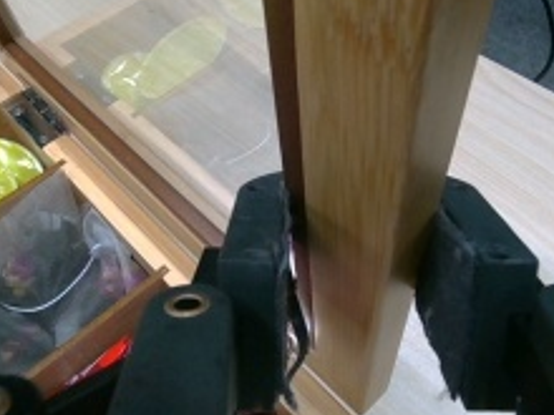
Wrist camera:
Operator: What's the distance to point (389, 272) from the camera position?
Robot: 86 millimeters
Operator: What's farther from the viewpoint: point (109, 237) or point (258, 250)?
Robot: Point (109, 237)
Operator: How much distance separates the camera from point (313, 368)?
Robot: 163 millimeters
Operator: What's the depth of point (474, 262) in this frame?
Robot: 73 millimeters
Operator: Estimate the camera's range to point (333, 267).
Robot: 94 millimeters
Operator: Point (535, 36) is how far from the camera?
Robot: 1295 millimeters
Operator: What's the as-the-crow-flies distance from point (333, 267) to point (109, 237)?
Robot: 132 millimeters
